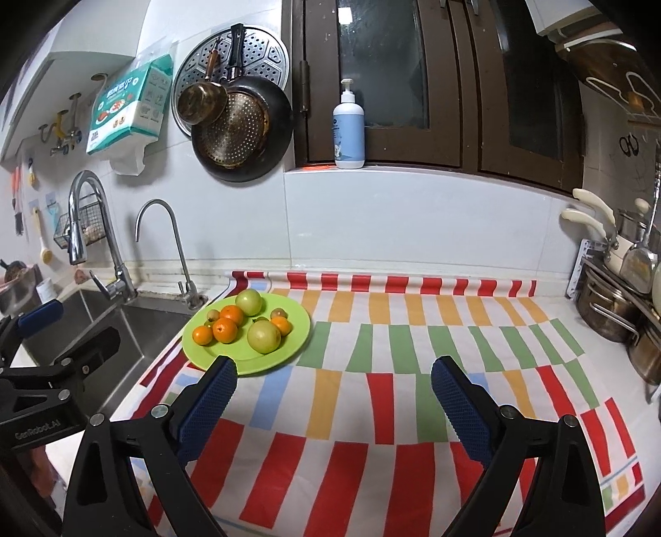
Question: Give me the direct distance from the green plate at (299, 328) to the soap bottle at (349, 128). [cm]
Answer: 37.6 centimeters.

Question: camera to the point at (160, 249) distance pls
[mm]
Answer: 592 millimeters.

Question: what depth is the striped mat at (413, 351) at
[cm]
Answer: 37.2 centimeters.

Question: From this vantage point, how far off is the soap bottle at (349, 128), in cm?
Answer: 41.5 centimeters.

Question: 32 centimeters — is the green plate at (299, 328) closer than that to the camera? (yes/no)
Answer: No.

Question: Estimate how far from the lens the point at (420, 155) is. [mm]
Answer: 476 millimeters.

